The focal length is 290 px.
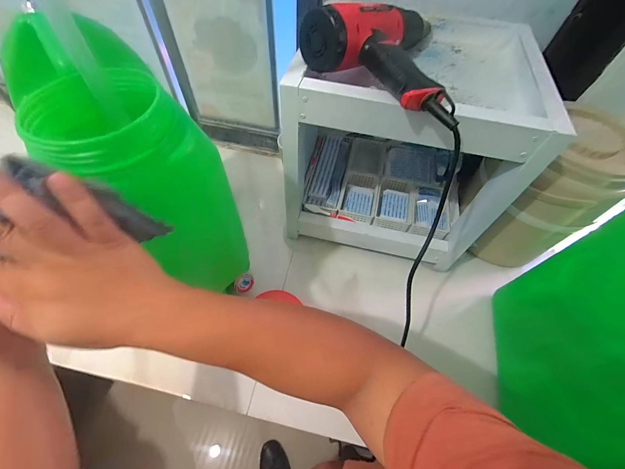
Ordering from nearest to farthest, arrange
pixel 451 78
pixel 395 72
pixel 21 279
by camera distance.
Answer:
pixel 21 279 → pixel 395 72 → pixel 451 78

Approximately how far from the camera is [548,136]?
34.5cm

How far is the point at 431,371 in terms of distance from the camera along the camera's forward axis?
28.6 centimetres

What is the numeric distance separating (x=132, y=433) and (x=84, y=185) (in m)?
1.365

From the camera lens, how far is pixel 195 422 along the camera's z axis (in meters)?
1.289

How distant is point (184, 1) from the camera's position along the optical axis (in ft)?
1.811

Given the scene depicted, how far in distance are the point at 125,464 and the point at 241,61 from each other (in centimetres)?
146.8

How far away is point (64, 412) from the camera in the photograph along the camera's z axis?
0.273 m

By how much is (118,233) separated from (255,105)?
0.560 m

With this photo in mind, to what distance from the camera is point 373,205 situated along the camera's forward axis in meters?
0.639

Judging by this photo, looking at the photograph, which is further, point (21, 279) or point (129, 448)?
point (129, 448)

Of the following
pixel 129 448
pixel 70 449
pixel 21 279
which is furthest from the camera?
pixel 129 448

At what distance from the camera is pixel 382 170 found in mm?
686

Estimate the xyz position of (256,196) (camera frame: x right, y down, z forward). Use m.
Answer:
(-0.139, -0.096, 0.723)

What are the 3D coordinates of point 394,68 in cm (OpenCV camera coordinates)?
(9.6, -19.4, 34.2)

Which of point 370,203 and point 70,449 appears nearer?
point 70,449

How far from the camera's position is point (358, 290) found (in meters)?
0.607

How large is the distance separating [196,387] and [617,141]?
0.802m

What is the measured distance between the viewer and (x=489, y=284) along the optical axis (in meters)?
0.660

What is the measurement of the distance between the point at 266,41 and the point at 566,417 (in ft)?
2.608

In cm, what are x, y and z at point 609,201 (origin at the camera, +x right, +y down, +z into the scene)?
(46.4, -5.1, 45.9)

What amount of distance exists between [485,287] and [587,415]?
326mm

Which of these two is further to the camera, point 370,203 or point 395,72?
point 370,203
